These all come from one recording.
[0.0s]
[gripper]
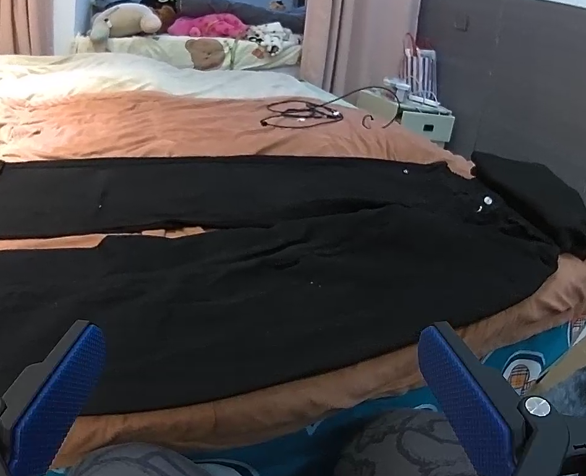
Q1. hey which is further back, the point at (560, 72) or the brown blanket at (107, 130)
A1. the point at (560, 72)

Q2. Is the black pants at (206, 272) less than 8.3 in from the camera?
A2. no

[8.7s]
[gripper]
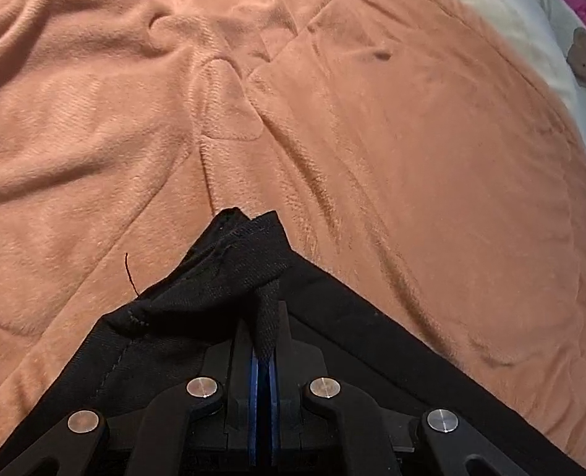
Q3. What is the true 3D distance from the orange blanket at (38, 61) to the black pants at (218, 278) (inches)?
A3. 5.6 in

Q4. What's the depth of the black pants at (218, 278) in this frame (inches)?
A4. 4.5 in

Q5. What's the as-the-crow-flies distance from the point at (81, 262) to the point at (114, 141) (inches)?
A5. 2.2 in

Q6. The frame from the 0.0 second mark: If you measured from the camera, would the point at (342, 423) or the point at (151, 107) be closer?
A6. the point at (342, 423)

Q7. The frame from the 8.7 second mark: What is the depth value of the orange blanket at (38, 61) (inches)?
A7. 5.6 in

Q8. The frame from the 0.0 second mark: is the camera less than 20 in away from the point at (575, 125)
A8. no

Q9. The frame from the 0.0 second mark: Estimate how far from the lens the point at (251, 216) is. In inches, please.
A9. 21.4 in

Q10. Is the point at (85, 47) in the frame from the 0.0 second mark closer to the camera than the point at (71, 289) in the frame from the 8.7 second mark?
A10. no

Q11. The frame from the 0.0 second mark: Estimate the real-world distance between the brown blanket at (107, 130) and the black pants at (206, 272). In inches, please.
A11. 23.0 in

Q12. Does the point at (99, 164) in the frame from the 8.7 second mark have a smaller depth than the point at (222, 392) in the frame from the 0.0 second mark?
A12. yes

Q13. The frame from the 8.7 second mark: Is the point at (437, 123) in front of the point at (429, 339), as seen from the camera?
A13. no

